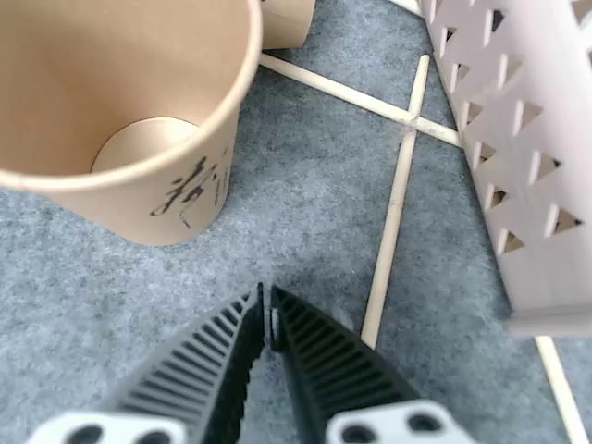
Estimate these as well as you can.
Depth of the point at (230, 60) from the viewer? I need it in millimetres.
It's about 119 mm away.
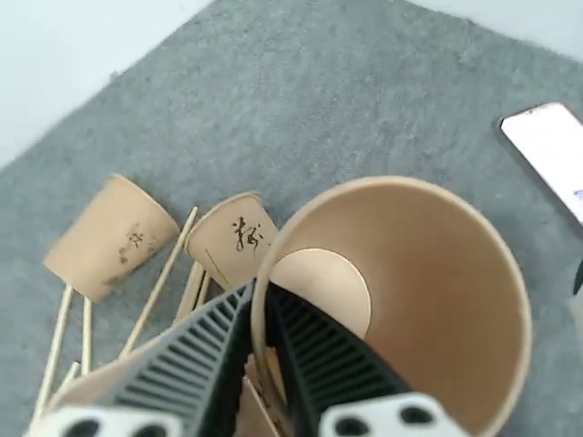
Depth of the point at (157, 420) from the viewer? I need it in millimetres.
It's about 71 mm away.
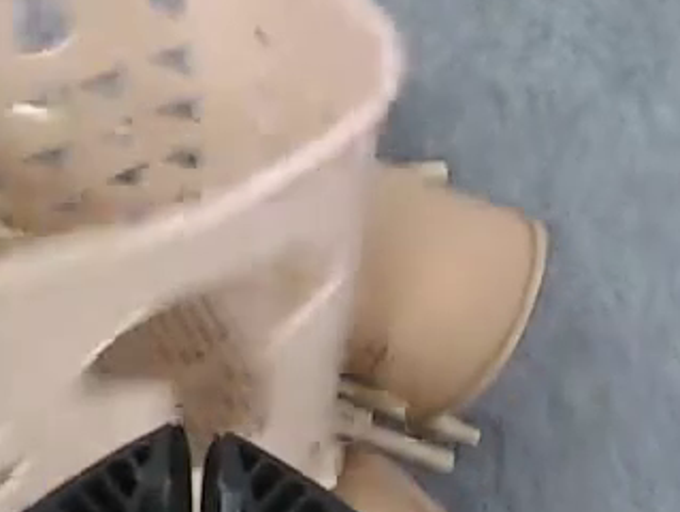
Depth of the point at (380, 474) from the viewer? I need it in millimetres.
It's about 295 mm away.
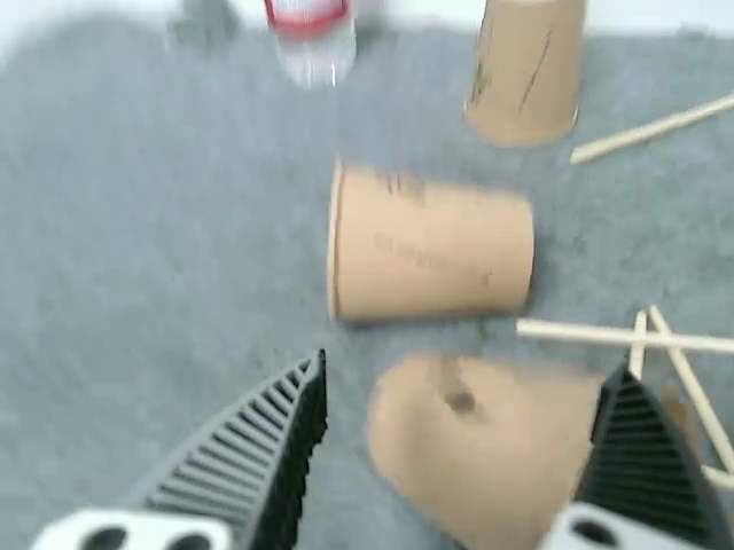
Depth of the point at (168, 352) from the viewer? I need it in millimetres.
It's about 269 mm away.
